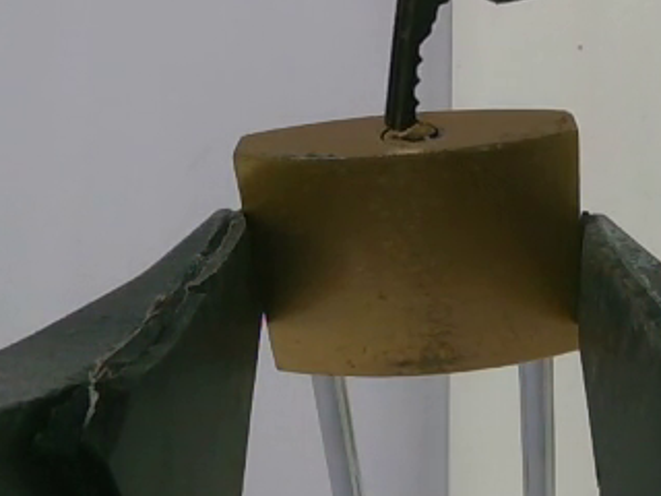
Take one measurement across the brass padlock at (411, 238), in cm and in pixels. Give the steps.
Physical size ≈ 3.7 cm
Endpoints: (406, 141), (418, 372)
Apparent size = √((418 - 406)² + (372 - 141)²) = 231 px
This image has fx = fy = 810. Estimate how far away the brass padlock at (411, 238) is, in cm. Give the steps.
Distance = focal length · physical size / apparent size = 810 · 3.7 / 231 = 13.0 cm
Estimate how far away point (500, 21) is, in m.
0.701
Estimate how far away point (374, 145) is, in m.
0.128
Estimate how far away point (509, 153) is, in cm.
12.5
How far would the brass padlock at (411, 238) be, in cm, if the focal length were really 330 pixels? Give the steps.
Distance = focal length · physical size / apparent size = 330 · 3.7 / 231 = 5.3 cm
